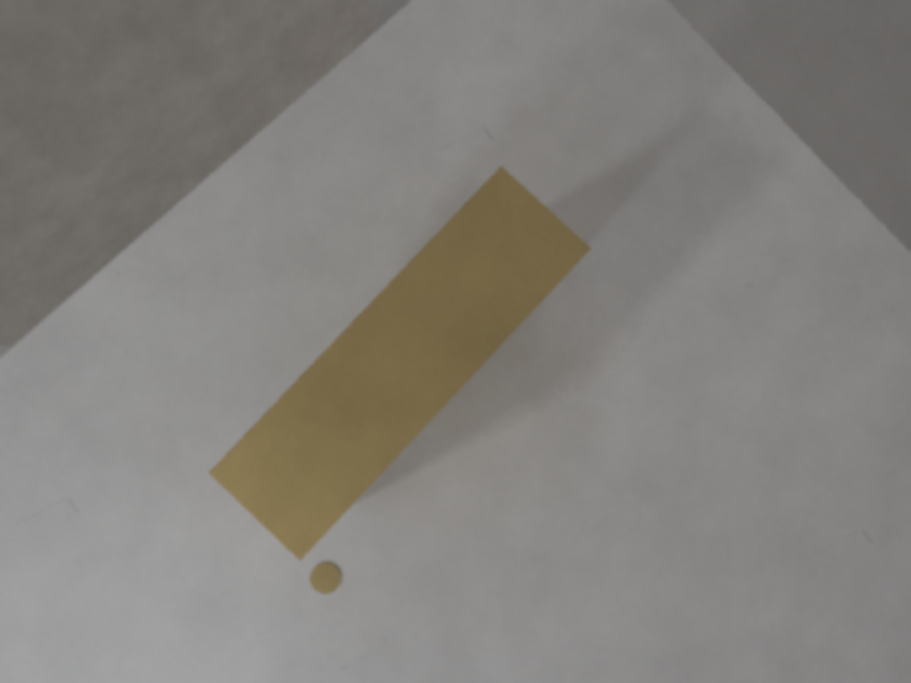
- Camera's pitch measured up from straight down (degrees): 5
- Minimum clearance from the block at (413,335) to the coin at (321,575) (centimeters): 4.0
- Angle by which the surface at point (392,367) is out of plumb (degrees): 90
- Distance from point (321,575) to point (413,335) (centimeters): 25.2
